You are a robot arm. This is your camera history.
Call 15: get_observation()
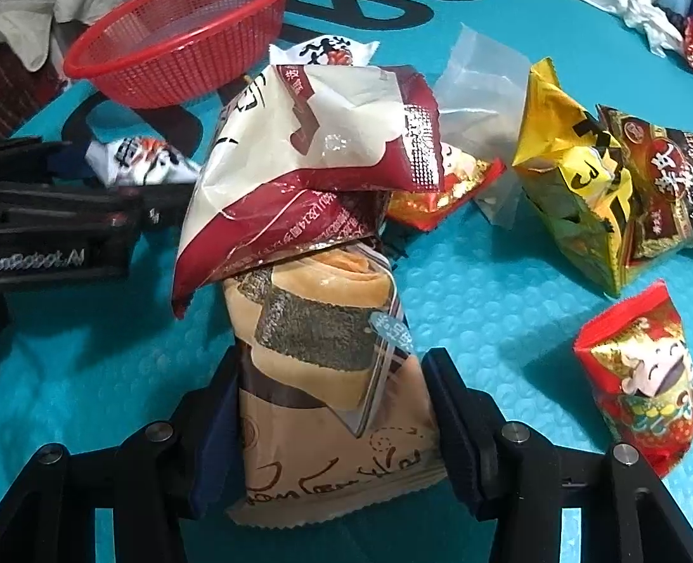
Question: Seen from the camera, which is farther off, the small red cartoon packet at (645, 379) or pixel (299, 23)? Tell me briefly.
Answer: That would be pixel (299, 23).

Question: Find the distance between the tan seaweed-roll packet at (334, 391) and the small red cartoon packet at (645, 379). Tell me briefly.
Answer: Around 0.088 m, point to point.

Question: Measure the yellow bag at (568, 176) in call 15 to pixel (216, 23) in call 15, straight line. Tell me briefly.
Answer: Estimated: 0.183 m.

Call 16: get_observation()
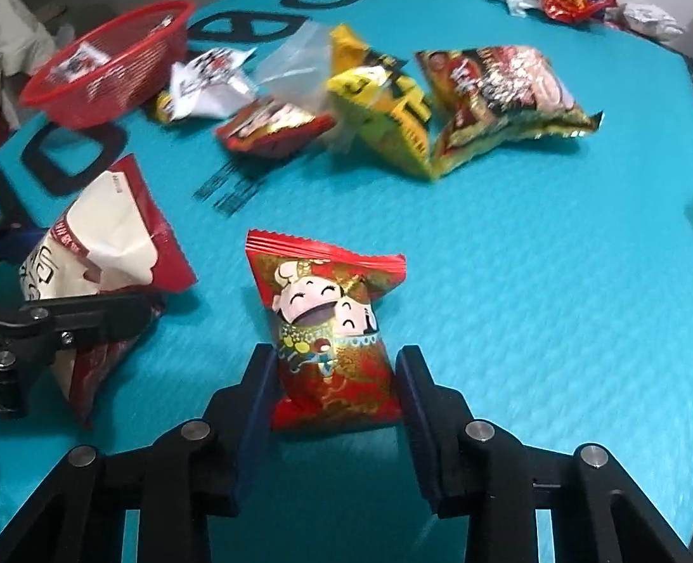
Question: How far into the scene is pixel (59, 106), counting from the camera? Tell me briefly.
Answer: Looks like 0.214 m.

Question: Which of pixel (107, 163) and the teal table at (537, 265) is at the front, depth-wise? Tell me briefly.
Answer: The teal table at (537, 265), it seems.

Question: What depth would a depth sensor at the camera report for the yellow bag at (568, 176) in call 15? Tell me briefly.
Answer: Roughly 0.091 m.

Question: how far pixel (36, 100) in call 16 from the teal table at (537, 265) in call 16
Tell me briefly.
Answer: My estimate is 0.346 m.

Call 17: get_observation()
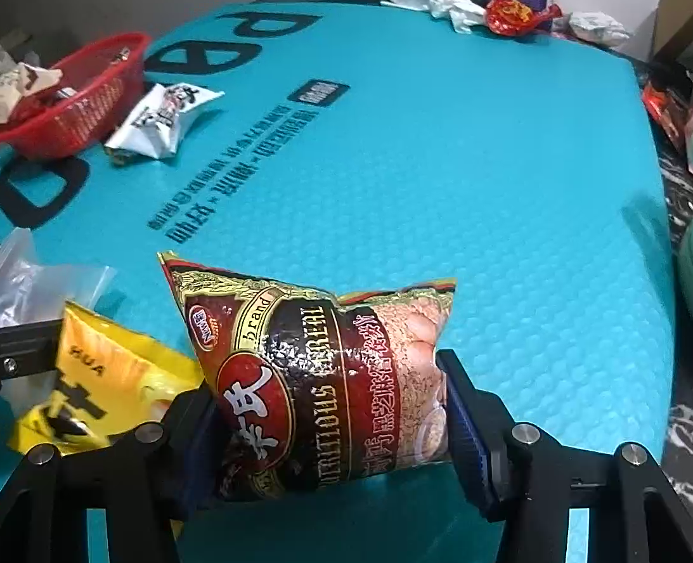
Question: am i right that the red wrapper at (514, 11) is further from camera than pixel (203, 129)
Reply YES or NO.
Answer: YES

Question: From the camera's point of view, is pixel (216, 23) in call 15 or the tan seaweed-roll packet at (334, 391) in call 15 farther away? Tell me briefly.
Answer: Pixel (216, 23) in call 15 is further.

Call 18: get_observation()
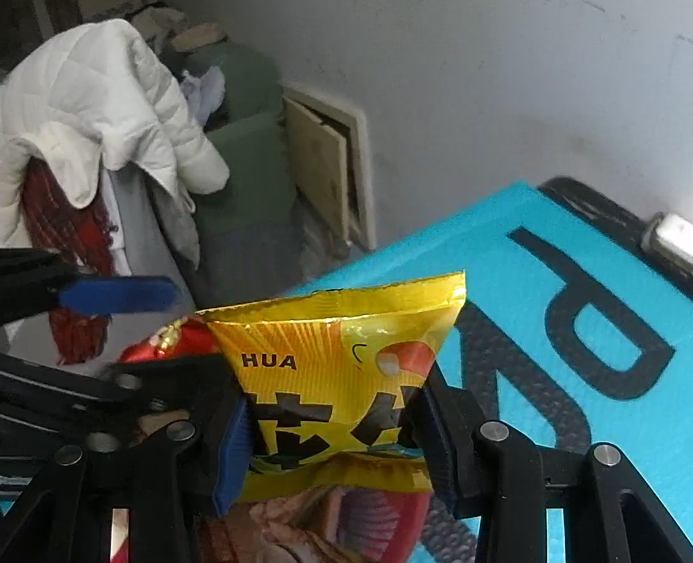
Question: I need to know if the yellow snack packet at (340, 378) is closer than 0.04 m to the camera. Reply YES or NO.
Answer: NO

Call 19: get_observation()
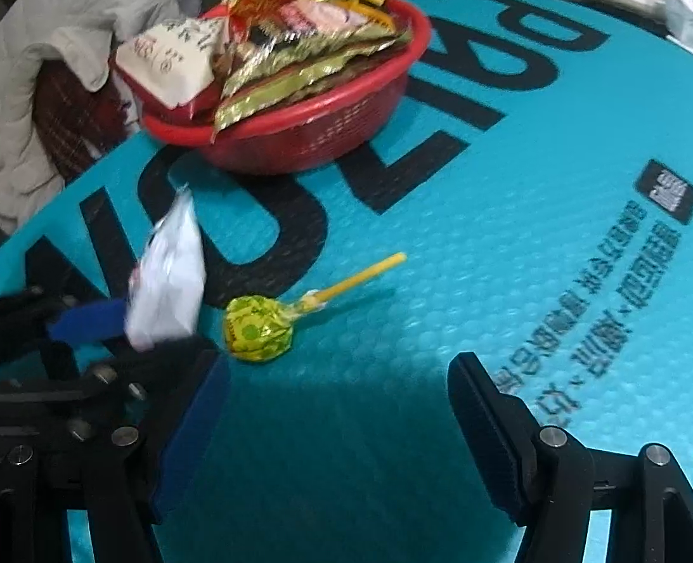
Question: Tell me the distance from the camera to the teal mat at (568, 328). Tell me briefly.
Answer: Around 0.137 m.

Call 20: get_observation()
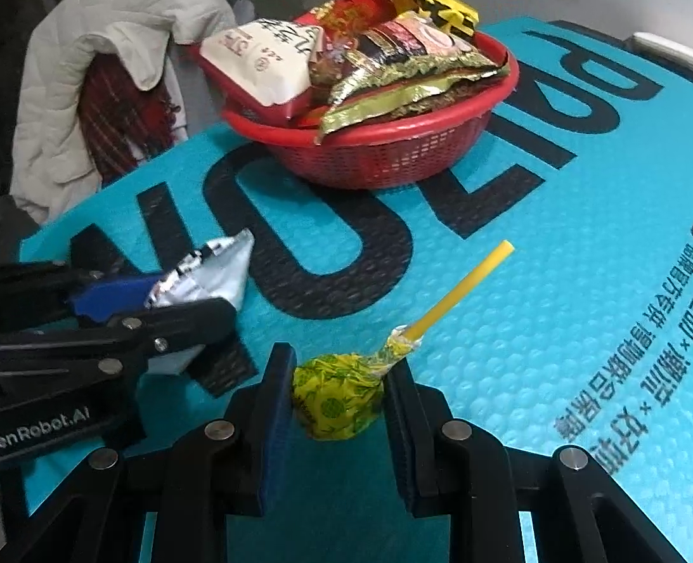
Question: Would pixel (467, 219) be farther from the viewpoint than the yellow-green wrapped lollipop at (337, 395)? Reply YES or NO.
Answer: YES

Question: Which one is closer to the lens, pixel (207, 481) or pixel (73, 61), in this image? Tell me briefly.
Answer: Pixel (207, 481) is in front.

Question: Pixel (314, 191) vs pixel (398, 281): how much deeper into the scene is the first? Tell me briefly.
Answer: About 0.049 m.

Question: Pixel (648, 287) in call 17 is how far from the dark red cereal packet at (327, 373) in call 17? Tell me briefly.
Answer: ~0.163 m

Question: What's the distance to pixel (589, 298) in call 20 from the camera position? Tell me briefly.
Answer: The depth is 0.151 m.

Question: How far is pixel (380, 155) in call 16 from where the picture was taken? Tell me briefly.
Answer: 0.198 m, roughly.

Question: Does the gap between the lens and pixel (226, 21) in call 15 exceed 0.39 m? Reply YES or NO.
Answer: NO

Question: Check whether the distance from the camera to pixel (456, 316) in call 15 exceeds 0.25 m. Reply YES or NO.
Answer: NO

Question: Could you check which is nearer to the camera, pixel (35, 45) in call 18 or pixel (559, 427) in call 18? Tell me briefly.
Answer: Pixel (559, 427) in call 18.

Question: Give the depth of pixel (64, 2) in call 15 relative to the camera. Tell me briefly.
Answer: About 0.382 m from the camera.

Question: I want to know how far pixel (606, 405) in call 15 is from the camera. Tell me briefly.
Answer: 0.093 m or so.

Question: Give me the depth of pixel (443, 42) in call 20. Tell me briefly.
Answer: It's 0.150 m away.

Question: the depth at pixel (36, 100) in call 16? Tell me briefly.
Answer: It's about 0.204 m away.

